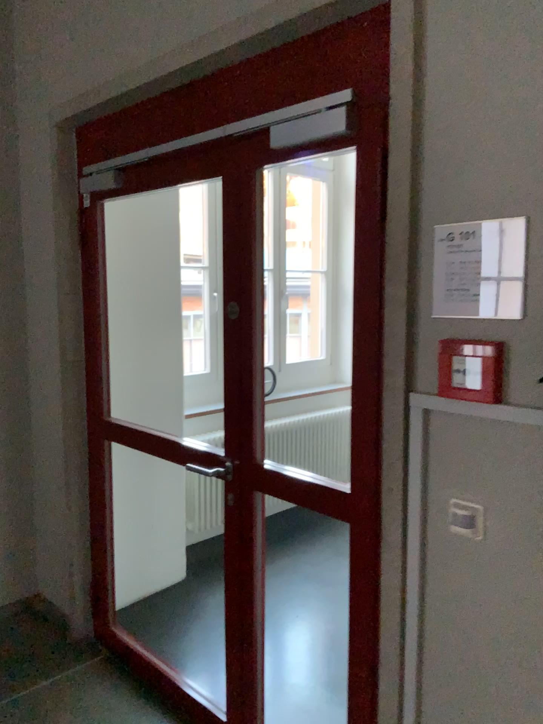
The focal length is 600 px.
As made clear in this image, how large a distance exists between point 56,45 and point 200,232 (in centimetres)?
169

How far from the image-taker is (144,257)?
3.14 meters

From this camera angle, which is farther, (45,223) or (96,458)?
(45,223)

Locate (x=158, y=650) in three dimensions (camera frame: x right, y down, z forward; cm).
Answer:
(-52, 137, 277)

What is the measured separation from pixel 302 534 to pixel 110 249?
2252mm

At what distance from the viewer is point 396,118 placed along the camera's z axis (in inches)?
56.1

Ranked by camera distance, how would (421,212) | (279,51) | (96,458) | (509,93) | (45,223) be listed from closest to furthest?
(509,93), (421,212), (279,51), (96,458), (45,223)

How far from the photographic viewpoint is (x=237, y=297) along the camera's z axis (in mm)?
1928

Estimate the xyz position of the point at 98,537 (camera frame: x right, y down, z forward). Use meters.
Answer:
(-0.79, 0.85, 2.78)

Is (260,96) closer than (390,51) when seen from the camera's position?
No

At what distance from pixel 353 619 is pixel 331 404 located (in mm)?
3024

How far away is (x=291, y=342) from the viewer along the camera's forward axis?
4879mm

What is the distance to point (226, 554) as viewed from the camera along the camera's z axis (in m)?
2.11

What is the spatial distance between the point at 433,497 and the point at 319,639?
1.73 m

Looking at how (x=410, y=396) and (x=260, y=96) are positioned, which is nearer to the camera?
(x=410, y=396)

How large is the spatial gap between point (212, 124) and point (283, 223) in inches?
107

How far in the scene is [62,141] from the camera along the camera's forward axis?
8.67ft

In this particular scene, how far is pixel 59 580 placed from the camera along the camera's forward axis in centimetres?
310

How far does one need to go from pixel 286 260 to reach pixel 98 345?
91.0 inches

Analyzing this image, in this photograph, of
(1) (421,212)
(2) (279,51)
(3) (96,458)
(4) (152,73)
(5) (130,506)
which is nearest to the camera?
(1) (421,212)

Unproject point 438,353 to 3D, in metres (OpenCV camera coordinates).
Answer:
(0.39, 0.00, 1.40)

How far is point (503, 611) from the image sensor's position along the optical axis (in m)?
1.35

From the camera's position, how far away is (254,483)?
1955mm
